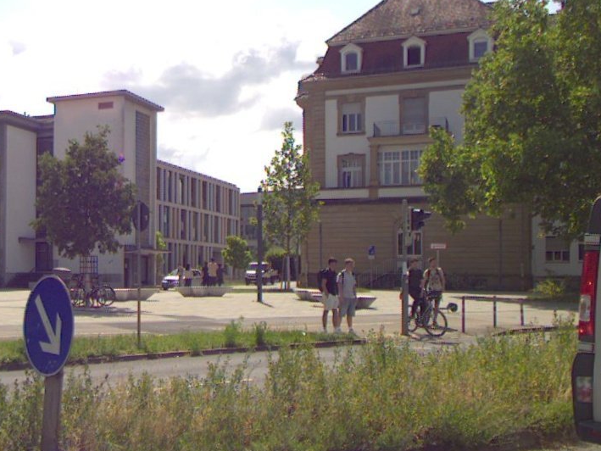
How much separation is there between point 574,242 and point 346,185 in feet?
181

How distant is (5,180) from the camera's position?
5356 centimetres

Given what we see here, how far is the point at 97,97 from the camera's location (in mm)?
55739

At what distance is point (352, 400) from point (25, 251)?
53.2 meters

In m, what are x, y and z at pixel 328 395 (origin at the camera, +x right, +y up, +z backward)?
(0.19, -1.27, -6.67)

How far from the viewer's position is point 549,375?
5852mm

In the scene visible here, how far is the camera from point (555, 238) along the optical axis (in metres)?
5.86

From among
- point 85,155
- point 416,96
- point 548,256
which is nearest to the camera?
point 548,256

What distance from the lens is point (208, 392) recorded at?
6.16 meters

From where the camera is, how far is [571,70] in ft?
140

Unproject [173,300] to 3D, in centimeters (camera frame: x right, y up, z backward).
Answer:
(-429, -241, -2770)

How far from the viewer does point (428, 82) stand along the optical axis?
207ft

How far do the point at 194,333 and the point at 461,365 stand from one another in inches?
337

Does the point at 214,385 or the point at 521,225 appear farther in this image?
the point at 521,225

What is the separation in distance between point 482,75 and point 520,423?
39.3 m

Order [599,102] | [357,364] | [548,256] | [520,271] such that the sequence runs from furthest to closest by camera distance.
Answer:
[520,271], [599,102], [357,364], [548,256]

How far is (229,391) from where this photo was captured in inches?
254

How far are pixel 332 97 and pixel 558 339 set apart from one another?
59644 millimetres

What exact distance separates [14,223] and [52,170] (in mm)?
30353

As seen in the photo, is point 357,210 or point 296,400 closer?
point 296,400

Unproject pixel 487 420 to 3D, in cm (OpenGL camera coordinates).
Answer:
(142, -147, -700)

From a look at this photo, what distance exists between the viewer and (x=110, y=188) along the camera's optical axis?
26589 mm

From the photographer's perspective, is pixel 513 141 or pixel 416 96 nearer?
pixel 513 141
